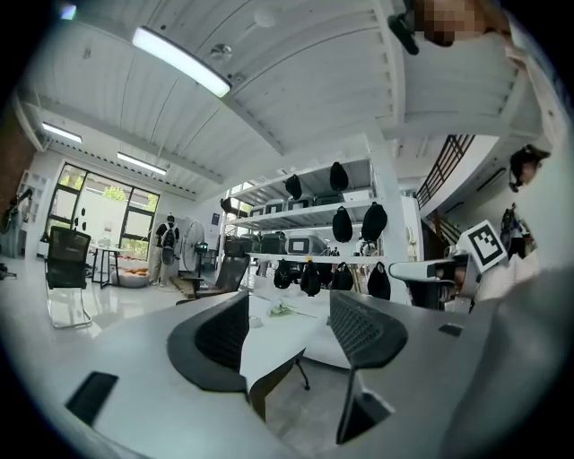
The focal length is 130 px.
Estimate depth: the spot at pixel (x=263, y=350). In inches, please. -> I'd say 15.8 in.
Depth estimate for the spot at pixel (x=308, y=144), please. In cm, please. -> That's 205.2 cm.
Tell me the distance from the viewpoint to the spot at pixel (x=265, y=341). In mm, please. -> Estimated at 462 mm.
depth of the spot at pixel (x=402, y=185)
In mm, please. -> 3238 mm.
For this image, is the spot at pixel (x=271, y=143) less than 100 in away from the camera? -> yes
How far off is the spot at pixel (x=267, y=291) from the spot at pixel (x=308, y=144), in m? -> That's roughly 2.244 m.
